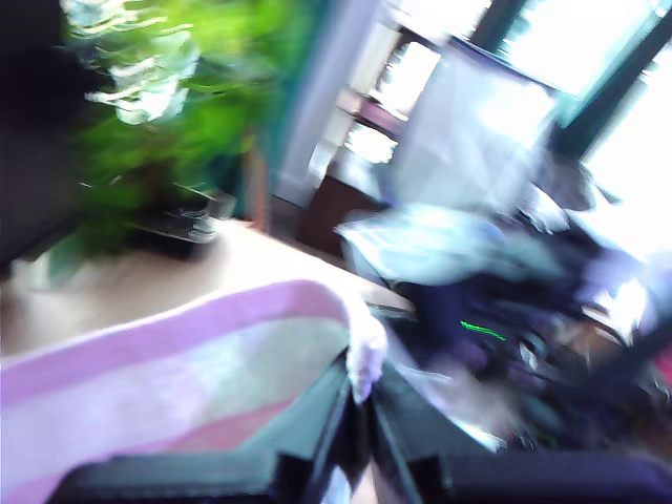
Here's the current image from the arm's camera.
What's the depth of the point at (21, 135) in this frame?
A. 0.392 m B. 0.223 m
A.
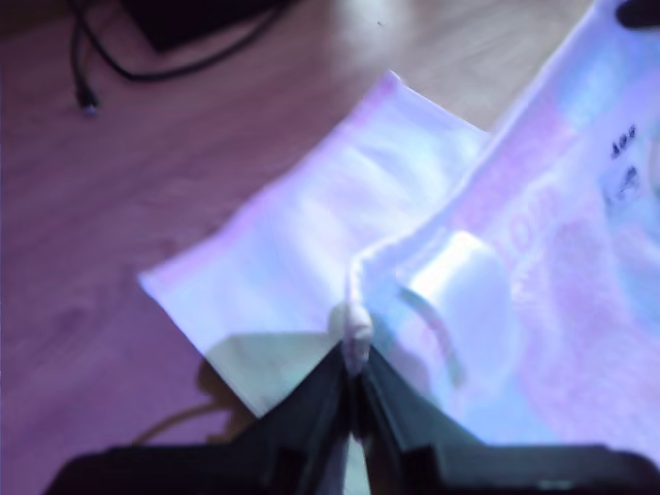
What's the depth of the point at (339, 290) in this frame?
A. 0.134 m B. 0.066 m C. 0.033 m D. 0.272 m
D.
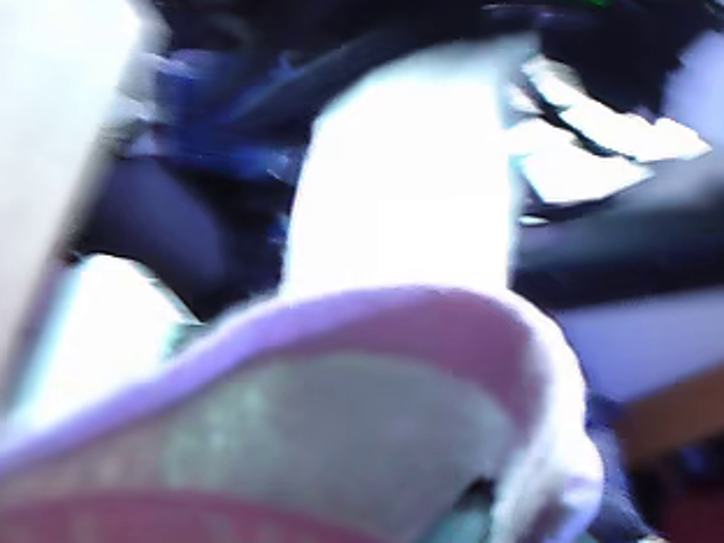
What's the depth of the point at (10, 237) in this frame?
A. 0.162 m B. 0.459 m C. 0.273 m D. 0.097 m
B.
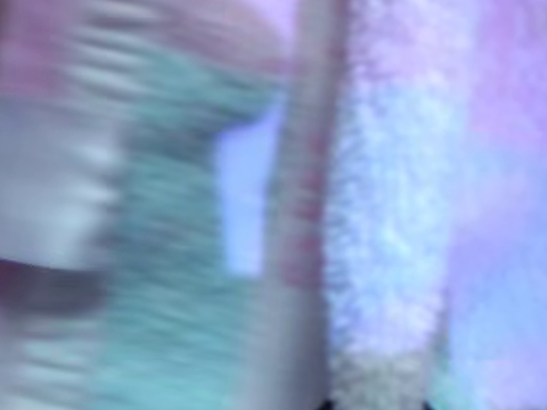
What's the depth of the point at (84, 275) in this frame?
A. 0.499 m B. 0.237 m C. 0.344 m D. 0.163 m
D.
